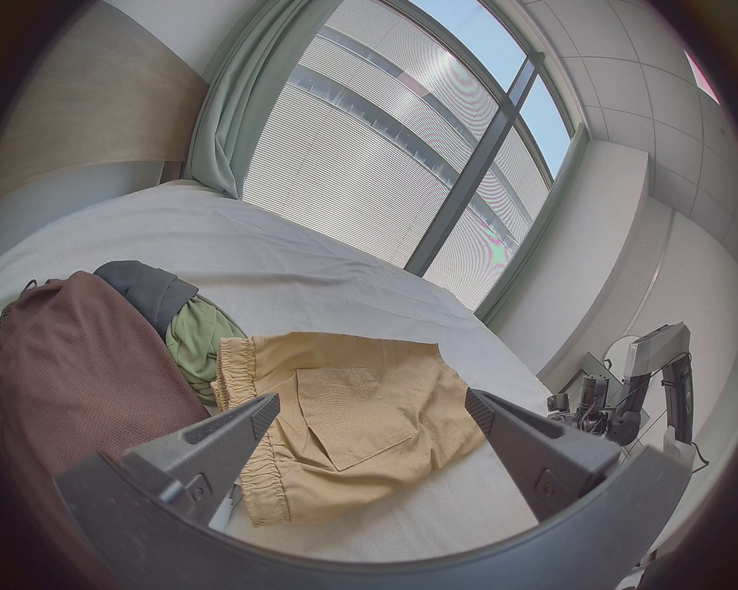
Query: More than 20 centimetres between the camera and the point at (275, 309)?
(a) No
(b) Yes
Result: b
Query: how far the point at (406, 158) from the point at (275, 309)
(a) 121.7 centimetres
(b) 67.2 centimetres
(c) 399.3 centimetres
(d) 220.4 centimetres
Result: a
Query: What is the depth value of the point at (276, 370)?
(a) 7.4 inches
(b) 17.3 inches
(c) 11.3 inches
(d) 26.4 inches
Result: a
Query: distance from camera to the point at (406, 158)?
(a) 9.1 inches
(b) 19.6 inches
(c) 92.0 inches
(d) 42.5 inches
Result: d
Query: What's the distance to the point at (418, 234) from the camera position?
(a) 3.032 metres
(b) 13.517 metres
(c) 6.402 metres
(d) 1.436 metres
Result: d
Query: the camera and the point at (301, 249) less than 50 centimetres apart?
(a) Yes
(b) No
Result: b
